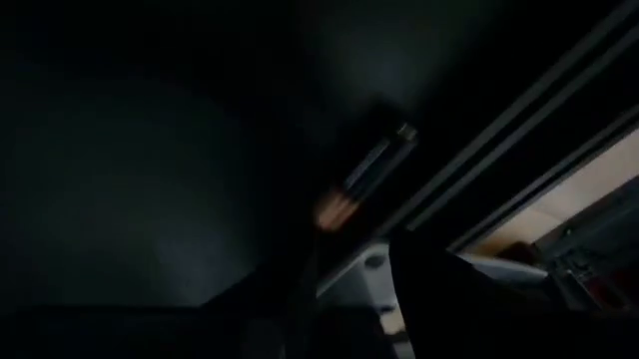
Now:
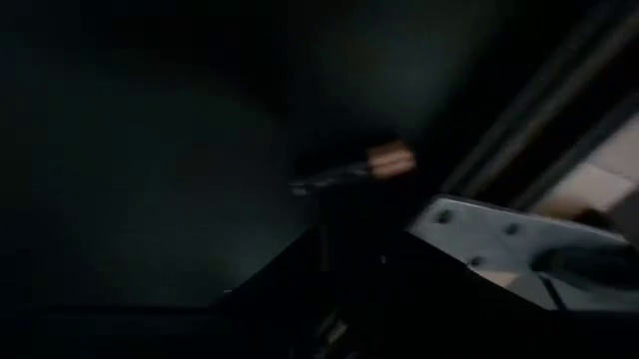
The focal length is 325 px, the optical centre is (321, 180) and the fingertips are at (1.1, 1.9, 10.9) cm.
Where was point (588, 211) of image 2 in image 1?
[520, 245]
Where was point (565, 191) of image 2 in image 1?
[503, 230]
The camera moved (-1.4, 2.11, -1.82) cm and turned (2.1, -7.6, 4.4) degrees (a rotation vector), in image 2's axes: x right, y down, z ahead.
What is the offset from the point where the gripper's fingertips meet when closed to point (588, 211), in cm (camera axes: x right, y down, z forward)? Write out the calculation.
Same point in image 1: (520, 245)
Lens distortion: small
With the camera's turn undone = (520, 245) rotated by (-2.1, 7.6, -4.4) degrees = (592, 246)
Shift in y = 246 - 211 = 35 px
Pixels from centre = 246 - 180 = 66 px
Depth = (focal length · move down - pixels from centre · move ahead) / shift = (325 · 2.11 - 66 · (-1.82)) / 35 = (685.75 - (-120.12)) / 35 = 805.87 / 35 = 23.0 cm
Right of the camera ≈ 19.2 cm
Down from the camera ≈ 2.3 cm
Offset = (right, down, depth) - fingertips = (19.2, 2.3, 23.0) - (1.1, 1.9, 10.9) = (18.1, 0.4, 12.1) cm
Between the fingers? no
